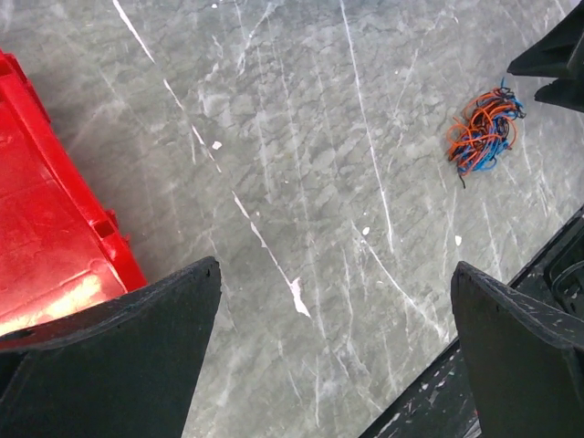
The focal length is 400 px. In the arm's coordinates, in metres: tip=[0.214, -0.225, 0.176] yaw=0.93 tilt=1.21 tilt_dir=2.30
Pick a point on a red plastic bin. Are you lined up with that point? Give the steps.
Red plastic bin: pixel (49, 259)
Spot straight below the gripper: (238, 297)
Error right in the picture: about -0.118 m
Error up in the picture: about 0.017 m
Picture right, in the arm's axes = (cos(yaw), sin(yaw)) = (cos(0.93), sin(0.93)) = (0.598, 0.802)
Picture up, in the arm's axes = (-sin(yaw), cos(yaw)) = (-0.802, 0.598)
Move = error right * picture right + error up * picture up = -0.118 * (0.598, 0.802) + 0.017 * (-0.802, 0.598) = (-0.084, -0.084) m
Goal = tip + move = (0.214, -0.225) + (-0.084, -0.084) = (0.130, -0.309) m
Distance to move = sqrt((-0.084)^2 + (-0.084)^2) = 0.119 m
Lined up (within 0.02 m)? 0.119 >= 0.02, so no
